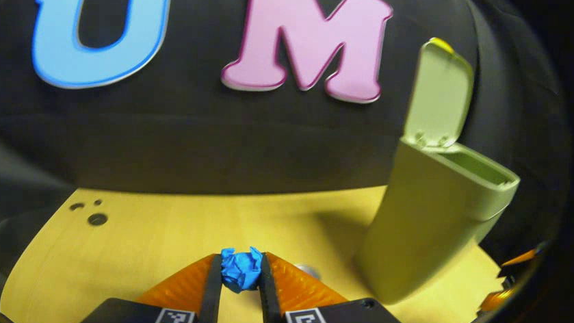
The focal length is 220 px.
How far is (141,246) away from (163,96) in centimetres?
33.4

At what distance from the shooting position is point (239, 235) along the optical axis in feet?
1.43

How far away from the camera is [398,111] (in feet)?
1.62

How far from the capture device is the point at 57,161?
0.32 metres

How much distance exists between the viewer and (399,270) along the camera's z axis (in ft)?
0.87

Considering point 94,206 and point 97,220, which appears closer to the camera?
point 97,220

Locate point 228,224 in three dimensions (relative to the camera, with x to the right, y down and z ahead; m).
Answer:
(-0.124, 0.159, 0.462)

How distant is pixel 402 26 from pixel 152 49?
54.6cm

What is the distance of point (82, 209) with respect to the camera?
1.188 feet

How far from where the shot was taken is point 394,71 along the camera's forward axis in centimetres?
43.0

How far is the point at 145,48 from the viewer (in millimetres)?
274

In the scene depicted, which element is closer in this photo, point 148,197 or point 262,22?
point 262,22

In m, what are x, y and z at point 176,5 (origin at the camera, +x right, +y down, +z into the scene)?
(-0.170, -0.307, 0.252)

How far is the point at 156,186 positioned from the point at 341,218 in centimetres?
46.8

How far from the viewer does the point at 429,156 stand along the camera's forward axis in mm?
242

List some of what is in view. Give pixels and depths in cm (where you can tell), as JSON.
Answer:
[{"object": "pale green bin", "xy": [429, 220]}, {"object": "blue crumpled paper", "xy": [241, 269], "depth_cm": 11.4}, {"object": "wooden table", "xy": [146, 241], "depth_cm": 35.0}]

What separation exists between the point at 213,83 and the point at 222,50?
7.1 centimetres

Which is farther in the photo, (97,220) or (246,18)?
(97,220)
